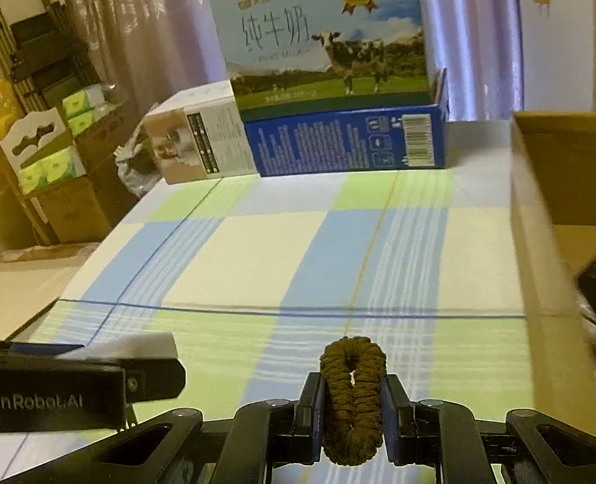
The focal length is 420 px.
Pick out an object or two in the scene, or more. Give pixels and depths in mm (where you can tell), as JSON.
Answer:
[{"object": "milk carton", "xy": [336, 39], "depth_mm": 494}, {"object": "brown fabric hair tie", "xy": [353, 396]}, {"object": "smaller product box", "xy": [194, 135], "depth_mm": 653}, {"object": "open cardboard box", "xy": [534, 254]}]

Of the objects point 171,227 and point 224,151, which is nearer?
point 171,227

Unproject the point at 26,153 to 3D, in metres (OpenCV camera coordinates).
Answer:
(-1.004, -0.345, 1.311)

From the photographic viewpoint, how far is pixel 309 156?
0.604m

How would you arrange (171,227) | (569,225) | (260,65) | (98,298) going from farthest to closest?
(171,227), (260,65), (98,298), (569,225)

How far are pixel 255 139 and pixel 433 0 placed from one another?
1.045 metres

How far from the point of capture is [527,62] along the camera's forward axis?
114.1cm

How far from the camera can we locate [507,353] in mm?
290

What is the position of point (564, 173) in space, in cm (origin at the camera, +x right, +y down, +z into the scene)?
(25.8, -7.4, 35.7)

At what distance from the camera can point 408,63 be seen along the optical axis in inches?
19.00

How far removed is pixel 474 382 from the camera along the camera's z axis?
278 millimetres

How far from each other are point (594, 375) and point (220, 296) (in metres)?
0.370

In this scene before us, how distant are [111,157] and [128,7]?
825 millimetres

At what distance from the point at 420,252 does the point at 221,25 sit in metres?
0.402

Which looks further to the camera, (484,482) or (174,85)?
(174,85)

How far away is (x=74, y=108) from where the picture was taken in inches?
54.13

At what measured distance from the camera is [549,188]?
1.219 ft

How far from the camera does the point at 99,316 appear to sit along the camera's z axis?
46.9 centimetres
